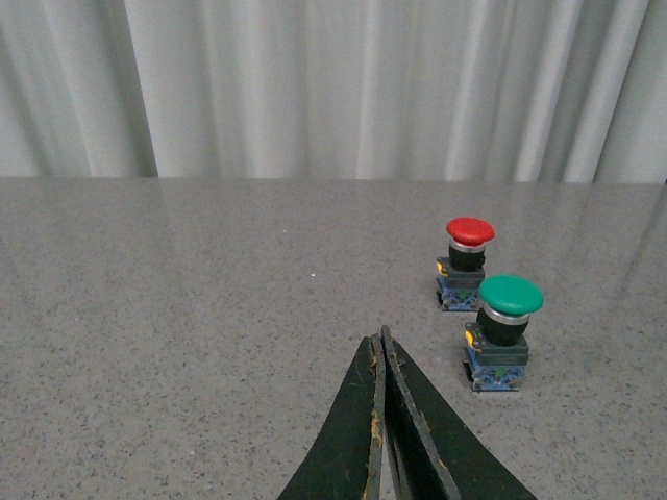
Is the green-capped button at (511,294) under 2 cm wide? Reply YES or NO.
NO
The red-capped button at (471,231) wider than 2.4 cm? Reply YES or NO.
YES
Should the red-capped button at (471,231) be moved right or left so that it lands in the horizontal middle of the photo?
Left
